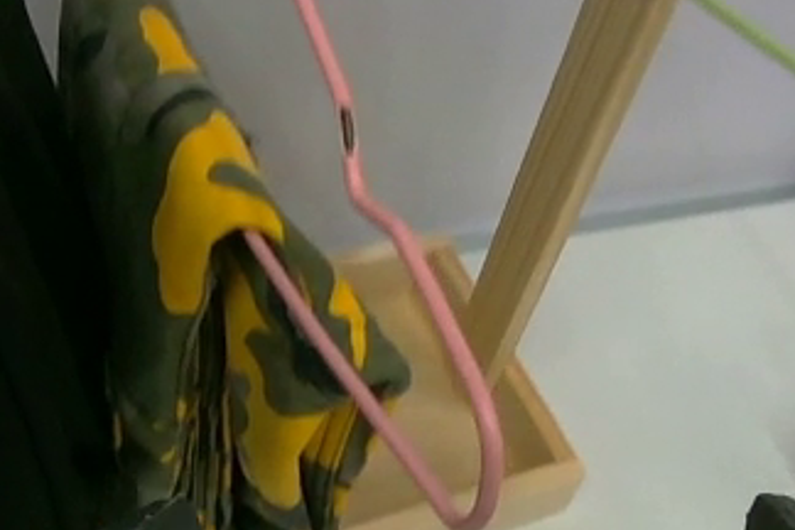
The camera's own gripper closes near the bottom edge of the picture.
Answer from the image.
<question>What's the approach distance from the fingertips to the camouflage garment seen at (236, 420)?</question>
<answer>14.0 centimeters.</answer>
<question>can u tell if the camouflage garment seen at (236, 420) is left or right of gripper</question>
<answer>Left.</answer>
